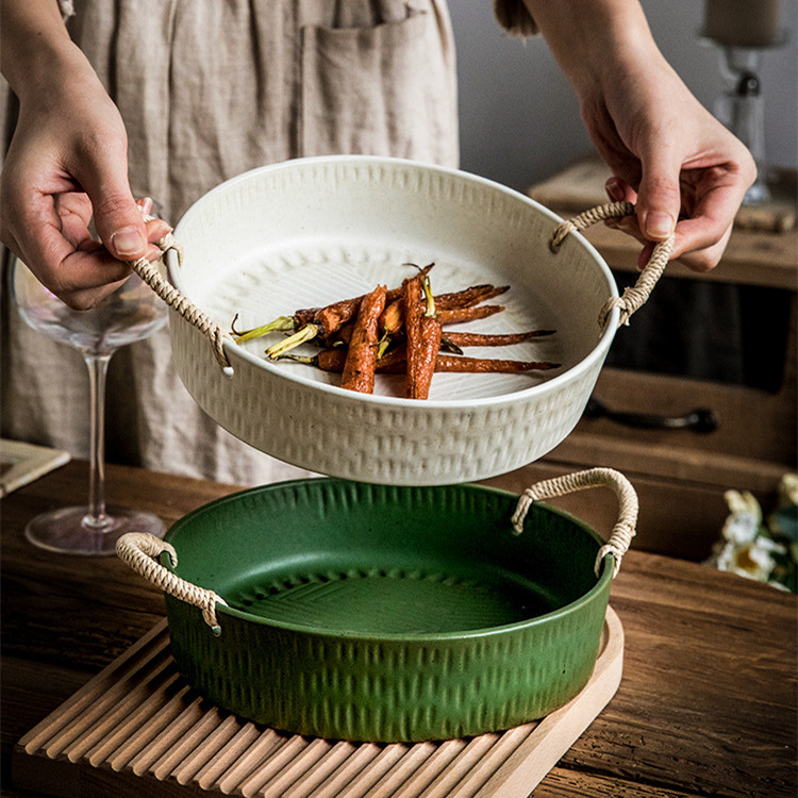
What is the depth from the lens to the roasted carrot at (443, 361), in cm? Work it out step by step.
Edges: (298, 362), (559, 364)
Real size across the view ≈ 14.4 cm
Apparent size = √((559 - 298)² + (364 - 362)²) = 261 px
Focal length ≈ 1890 px
Distance from the camera = focal length · real size / apparent size = 1890 · 14.4 / 261 = 104.3 cm
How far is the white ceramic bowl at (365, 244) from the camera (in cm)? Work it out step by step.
Edges: (170, 320), (617, 320)
Real size across the view ≈ 25.3 cm
Apparent size = 617 - 170 = 447 px
Distance from the camera = focal length · real size / apparent size = 1890 · 25.3 / 447 = 107.0 cm
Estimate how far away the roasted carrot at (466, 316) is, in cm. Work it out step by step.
Edges: (438, 319), (504, 309)
Real size across the view ≈ 3.9 cm
Apparent size = √((504 - 438)² + (319 - 309)²) = 67 px
Distance from the camera = focal length · real size / apparent size = 1890 · 3.9 / 67 = 110.0 cm
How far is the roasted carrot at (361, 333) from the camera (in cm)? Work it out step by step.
Edges: (378, 285), (363, 392)
Real size across the view ≈ 5.9 cm
Apparent size = √((378 - 363)² + (392 - 285)²) = 108 px
Distance from the camera = focal length · real size / apparent size = 1890 · 5.9 / 108 = 103.2 cm
